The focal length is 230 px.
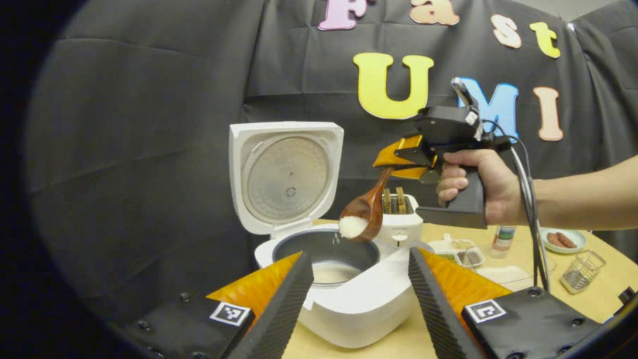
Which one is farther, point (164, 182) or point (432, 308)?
point (164, 182)

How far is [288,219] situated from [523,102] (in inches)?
45.98

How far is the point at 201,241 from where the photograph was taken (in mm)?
839

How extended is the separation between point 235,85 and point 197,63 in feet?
0.802

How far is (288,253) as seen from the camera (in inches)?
18.58

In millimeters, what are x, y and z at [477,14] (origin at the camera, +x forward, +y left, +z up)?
(619, -764, 948)

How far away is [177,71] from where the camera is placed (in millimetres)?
632

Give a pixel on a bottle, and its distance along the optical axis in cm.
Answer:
[504,238], 49.8 cm

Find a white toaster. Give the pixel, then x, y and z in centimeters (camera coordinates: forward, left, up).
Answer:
(399, 220), at (56.5, -21.1, -13.0)

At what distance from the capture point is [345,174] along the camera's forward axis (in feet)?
3.220

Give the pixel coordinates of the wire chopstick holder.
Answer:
[580, 271]

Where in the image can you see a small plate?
(562, 240)

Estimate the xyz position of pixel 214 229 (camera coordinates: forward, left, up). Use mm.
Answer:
(904, 470, -255)

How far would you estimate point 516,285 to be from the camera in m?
0.358

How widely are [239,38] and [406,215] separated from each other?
1.120 m

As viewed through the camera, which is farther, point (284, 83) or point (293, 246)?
point (284, 83)

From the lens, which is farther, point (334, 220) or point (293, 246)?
point (334, 220)

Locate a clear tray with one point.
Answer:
(511, 273)

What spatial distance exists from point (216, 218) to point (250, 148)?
2.249 ft

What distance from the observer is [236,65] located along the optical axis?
882 millimetres

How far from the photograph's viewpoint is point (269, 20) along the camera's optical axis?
2.907ft

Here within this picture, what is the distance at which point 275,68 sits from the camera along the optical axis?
3.063ft

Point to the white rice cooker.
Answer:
[363,305]
